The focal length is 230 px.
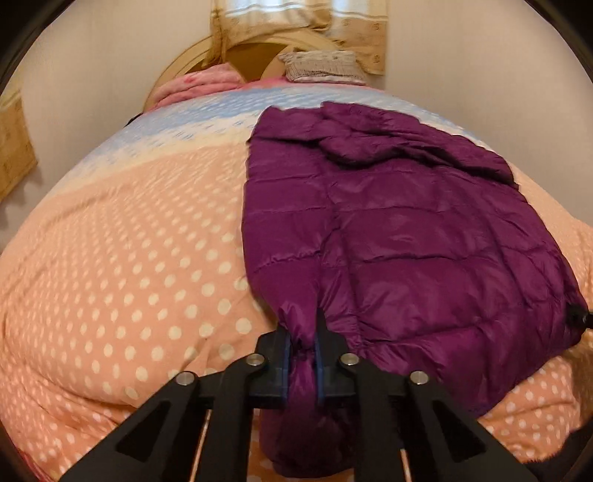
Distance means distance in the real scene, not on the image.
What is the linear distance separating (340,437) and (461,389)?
0.072 meters

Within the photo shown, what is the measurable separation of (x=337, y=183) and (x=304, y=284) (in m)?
0.122

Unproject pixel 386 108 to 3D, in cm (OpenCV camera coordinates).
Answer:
(29.6, -49.5, 61.5)

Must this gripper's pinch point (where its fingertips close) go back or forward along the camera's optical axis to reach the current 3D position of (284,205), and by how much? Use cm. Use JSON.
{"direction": "forward", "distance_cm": 4.6}

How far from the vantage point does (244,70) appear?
129.1cm

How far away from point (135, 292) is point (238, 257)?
8.4cm

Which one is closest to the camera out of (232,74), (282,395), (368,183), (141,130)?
(282,395)

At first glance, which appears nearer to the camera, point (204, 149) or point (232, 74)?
point (204, 149)

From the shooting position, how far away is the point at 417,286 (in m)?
0.125

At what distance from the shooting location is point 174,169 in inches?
11.34

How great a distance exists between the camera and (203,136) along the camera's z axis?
388 mm

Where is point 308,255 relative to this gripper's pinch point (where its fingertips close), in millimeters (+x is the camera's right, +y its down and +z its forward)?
(6, -35, 10)

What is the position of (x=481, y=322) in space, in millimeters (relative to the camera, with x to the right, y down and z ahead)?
(120, 44, 109)

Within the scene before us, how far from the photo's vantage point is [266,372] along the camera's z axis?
0.072 metres

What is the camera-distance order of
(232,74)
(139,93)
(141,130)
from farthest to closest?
1. (139,93)
2. (232,74)
3. (141,130)

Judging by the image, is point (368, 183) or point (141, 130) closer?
point (368, 183)

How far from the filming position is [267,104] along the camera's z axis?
583 mm

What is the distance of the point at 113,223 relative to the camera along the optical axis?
20.2cm

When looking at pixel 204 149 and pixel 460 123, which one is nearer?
pixel 204 149

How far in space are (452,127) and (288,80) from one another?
1177 mm

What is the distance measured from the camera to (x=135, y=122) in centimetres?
77.4

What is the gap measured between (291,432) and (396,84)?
230.6 centimetres

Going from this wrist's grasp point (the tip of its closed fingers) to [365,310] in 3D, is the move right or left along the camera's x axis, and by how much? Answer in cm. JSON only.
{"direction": "right", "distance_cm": 3.7}

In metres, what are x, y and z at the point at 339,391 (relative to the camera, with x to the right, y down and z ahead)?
(0.013, 0.044, 0.063)

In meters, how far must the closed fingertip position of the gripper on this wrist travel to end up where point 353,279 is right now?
0.039

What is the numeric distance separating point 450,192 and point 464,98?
1.838 metres

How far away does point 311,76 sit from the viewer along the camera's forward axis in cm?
118.8
